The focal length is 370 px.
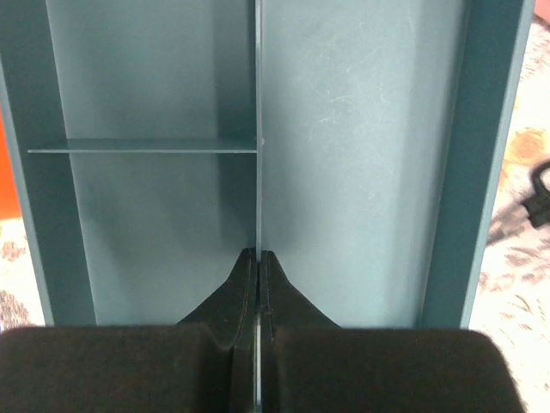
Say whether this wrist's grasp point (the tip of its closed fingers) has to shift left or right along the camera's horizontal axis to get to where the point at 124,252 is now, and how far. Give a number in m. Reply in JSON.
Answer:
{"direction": "left", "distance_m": 0.056}

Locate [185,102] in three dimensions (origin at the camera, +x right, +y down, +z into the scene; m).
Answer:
(-0.032, -0.037, 0.133)

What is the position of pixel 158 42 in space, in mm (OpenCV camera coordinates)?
(-40, -57, 127)

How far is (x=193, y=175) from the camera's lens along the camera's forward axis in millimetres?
141

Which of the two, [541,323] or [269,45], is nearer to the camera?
[269,45]

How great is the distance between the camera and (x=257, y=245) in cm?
12.9

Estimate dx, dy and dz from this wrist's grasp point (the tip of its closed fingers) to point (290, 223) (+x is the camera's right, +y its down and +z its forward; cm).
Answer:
(1.2, -1.4, 0.0)

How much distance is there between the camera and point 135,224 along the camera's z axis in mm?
145

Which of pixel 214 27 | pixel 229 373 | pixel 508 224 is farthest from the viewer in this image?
pixel 508 224

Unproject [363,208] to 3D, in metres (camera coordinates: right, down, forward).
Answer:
(0.036, 0.001, 0.149)

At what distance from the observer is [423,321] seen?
0.532 feet

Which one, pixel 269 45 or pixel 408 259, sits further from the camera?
pixel 408 259

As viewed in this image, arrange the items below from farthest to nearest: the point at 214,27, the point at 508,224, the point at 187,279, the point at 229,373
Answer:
the point at 508,224
the point at 187,279
the point at 214,27
the point at 229,373

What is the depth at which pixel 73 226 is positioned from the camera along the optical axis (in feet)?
0.461

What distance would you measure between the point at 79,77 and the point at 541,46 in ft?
1.084

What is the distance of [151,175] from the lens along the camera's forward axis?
140 millimetres

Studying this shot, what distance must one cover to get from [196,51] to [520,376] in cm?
34.9

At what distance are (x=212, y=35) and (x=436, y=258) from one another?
0.398ft

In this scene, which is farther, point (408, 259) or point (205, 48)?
point (408, 259)

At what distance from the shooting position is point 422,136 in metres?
0.142

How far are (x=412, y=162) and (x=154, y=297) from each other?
0.119m

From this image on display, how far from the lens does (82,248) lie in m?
0.146

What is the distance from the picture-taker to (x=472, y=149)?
131mm

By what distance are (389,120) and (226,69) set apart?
2.48 inches

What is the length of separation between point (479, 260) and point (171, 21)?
0.445 ft

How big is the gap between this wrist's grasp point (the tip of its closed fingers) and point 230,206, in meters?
0.024

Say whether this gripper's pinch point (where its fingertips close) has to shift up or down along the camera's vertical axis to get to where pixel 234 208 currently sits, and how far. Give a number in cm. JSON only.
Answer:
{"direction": "up", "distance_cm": 2.0}
